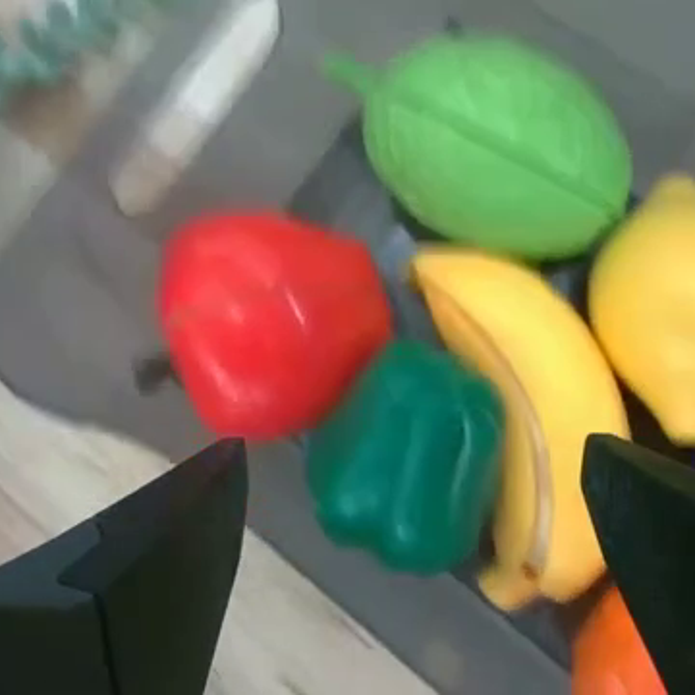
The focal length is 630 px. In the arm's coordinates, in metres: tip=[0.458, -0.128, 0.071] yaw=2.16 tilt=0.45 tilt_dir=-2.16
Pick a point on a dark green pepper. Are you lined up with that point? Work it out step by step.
Dark green pepper: at (406, 458)
Spot straight below the gripper: (430, 443)
Offset right in the image: about -0.005 m
Offset up in the image: about -0.002 m
Image right, in the arm's axes = (cos(yaw), sin(yaw)) = (cos(2.16), sin(2.16)) = (-0.556, 0.831)
Image up, in the arm's axes = (-sin(yaw), cos(yaw)) = (-0.831, -0.556)
Move = offset right * image right + offset up * image up = -0.005 * (-0.556, 0.831) + (-0.002) * (-0.831, -0.556) = (0.004, -0.003) m
New position = tip + move = (0.458, -0.128) + (0.004, -0.003) = (0.462, -0.131) m
Length of the move = sqrt(0.004^2 + (-0.003)^2) = 0.005 m
Lined up (within 0.02 m)? 0.005 < 0.02, so yes
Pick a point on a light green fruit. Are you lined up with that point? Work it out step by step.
Light green fruit: at (497, 143)
Spot straight below the gripper: (430, 443)
Offset right in the image: about 0.015 m
Offset up in the image: about 0.068 m
Image right, in the arm's axes = (cos(yaw), sin(yaw)) = (cos(2.16), sin(2.16)) = (-0.556, 0.831)
Image up, in the arm's axes = (-sin(yaw), cos(yaw)) = (-0.831, -0.556)
Move = offset right * image right + offset up * image up = 0.015 * (-0.556, 0.831) + 0.068 * (-0.831, -0.556) = (-0.065, -0.025) m
New position = tip + move = (0.458, -0.128) + (-0.065, -0.025) = (0.393, -0.153) m
Length of the move = sqrt((-0.065)^2 + (-0.025)^2) = 0.070 m
Lined up (within 0.02 m)? 0.070 >= 0.02, so no
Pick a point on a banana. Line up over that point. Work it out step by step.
Banana: at (543, 435)
Spot straight below the gripper: (430, 443)
Offset right in the image: about 0.025 m
Offset up in the image: about 0.001 m
Image right, in the arm's axes = (cos(yaw), sin(yaw)) = (cos(2.16), sin(2.16)) = (-0.556, 0.831)
Image up, in the arm's axes = (-sin(yaw), cos(yaw)) = (-0.831, -0.556)
Move = offset right * image right + offset up * image up = 0.025 * (-0.556, 0.831) + 0.001 * (-0.831, -0.556) = (-0.015, 0.020) m
New position = tip + move = (0.458, -0.128) + (-0.015, 0.020) = (0.443, -0.108) m
Length of the move = sqrt((-0.015)^2 + 0.020^2) = 0.025 m
Lined up before the move (within 0.02 m)? 0.025 >= 0.02, so no
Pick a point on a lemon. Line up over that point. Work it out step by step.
Lemon: at (688, 305)
Spot straight below the gripper: (430, 443)
Offset right in the image: about 0.057 m
Offset up in the image: about 0.031 m
Image right, in the arm's axes = (cos(yaw), sin(yaw)) = (cos(2.16), sin(2.16)) = (-0.556, 0.831)
Image up, in the arm's axes = (-sin(yaw), cos(yaw)) = (-0.831, -0.556)
Move = offset right * image right + offset up * image up = 0.057 * (-0.556, 0.831) + 0.031 * (-0.831, -0.556) = (-0.057, 0.030) m
New position = tip + move = (0.458, -0.128) + (-0.057, 0.030) = (0.401, -0.098) m
Length of the move = sqrt((-0.057)^2 + 0.030^2) = 0.064 m
Lined up before the move (within 0.02 m)? 0.064 >= 0.02, so no
